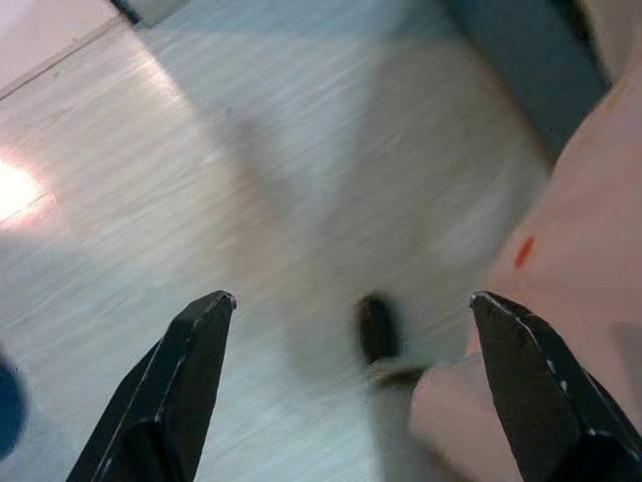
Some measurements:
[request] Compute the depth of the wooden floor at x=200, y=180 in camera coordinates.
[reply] Depth: 69.9 cm.
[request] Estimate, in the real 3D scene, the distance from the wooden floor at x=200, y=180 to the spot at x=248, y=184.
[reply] Approximately 8.5 cm.
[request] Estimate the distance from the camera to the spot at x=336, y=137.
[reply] 69.4 cm from the camera.
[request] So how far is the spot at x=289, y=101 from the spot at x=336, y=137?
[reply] The distance is about 10.4 cm.
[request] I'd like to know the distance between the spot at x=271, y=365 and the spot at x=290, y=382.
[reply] About 4.1 cm, straight-line.
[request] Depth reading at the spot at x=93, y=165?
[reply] Around 71.5 cm.
